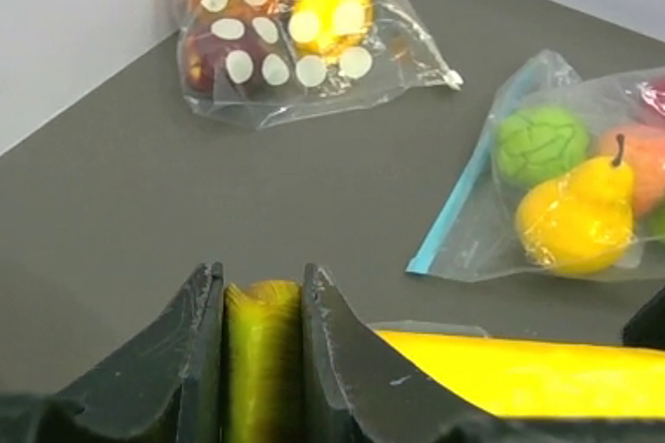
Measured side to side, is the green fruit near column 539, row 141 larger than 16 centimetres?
No

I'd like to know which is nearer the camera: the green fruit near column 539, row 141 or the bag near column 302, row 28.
The green fruit

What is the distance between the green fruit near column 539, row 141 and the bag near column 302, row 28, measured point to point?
24.4 centimetres

